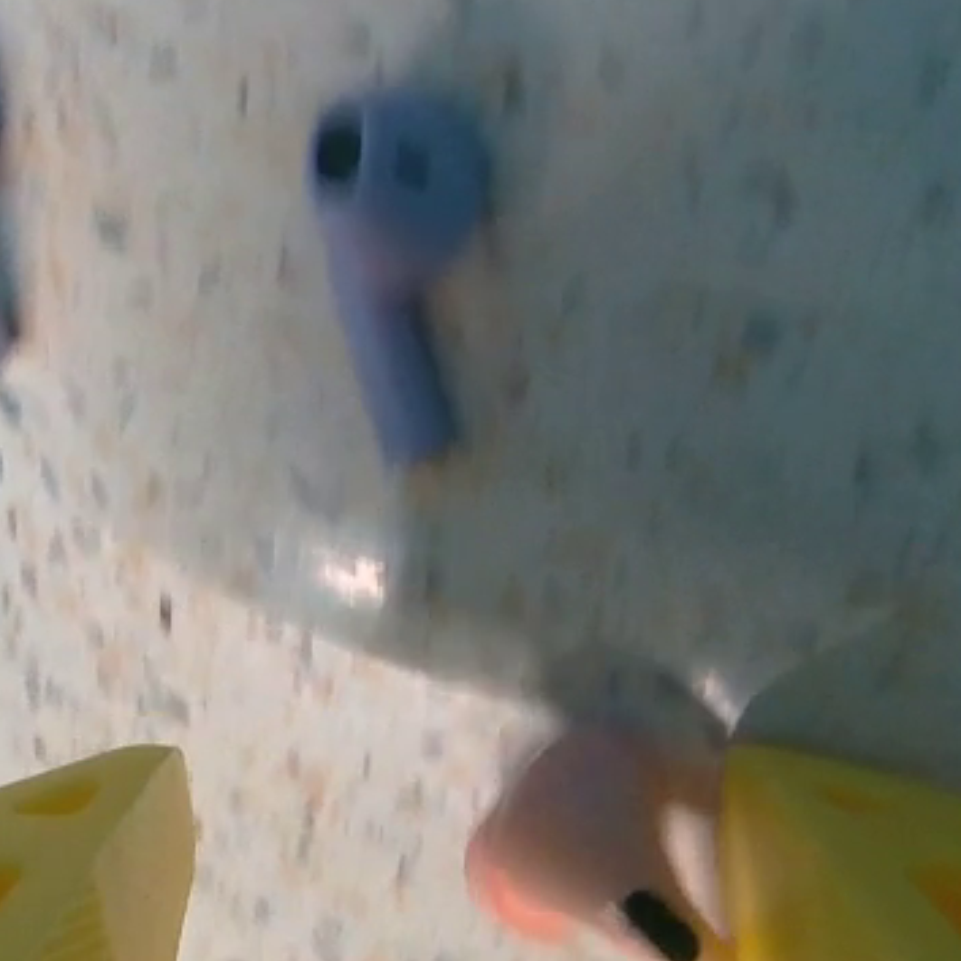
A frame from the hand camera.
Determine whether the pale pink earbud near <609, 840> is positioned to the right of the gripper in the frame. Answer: Yes.
